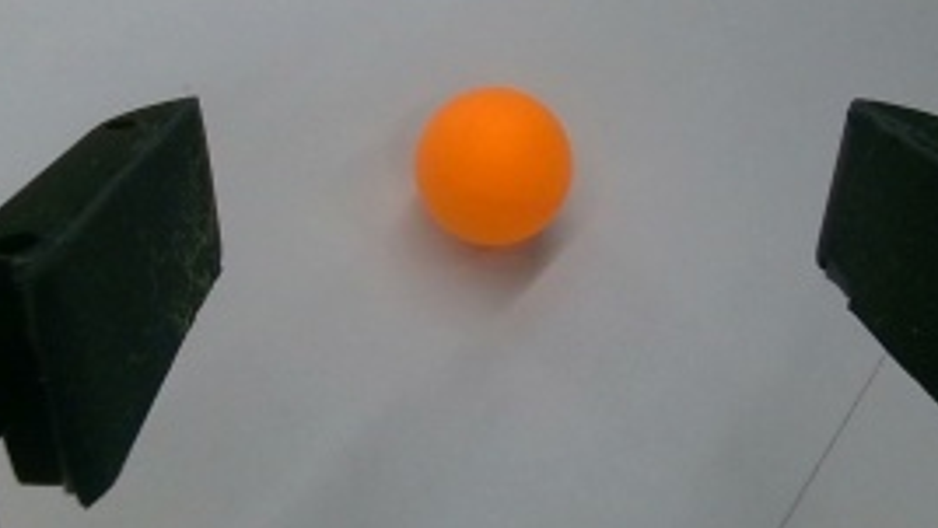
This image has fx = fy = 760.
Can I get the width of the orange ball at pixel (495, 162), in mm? 37 mm or so.
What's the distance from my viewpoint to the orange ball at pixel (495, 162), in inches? Roughly 6.9 in from the viewpoint.
